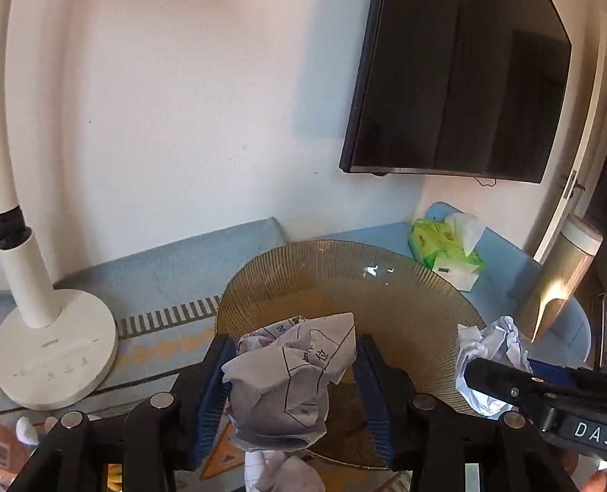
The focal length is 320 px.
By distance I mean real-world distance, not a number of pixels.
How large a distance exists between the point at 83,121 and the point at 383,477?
1.434 feet

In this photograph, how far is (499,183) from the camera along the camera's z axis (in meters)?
0.871

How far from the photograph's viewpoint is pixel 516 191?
3.364ft

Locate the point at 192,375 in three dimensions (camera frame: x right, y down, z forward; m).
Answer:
(-0.033, 0.039, 0.084)

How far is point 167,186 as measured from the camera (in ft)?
1.119

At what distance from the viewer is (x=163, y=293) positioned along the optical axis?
347mm

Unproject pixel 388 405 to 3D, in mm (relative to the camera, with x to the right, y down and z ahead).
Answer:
(23, 43, 75)

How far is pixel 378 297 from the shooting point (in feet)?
1.197

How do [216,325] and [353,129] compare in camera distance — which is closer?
[216,325]

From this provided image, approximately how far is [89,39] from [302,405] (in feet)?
1.133

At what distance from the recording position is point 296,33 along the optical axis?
1.051ft

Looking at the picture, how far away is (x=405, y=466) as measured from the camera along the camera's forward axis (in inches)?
2.40

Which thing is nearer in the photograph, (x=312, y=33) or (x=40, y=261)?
(x=40, y=261)

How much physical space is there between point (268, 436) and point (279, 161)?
1.206 feet

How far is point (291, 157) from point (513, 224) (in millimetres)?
1247

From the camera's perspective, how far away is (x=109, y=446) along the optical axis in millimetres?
56

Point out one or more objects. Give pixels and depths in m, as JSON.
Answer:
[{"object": "crumpled paper ball", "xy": [294, 379], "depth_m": 0.089}]

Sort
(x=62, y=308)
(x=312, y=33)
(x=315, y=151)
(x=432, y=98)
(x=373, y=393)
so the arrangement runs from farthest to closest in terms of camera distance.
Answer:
(x=315, y=151) > (x=432, y=98) > (x=312, y=33) > (x=62, y=308) > (x=373, y=393)
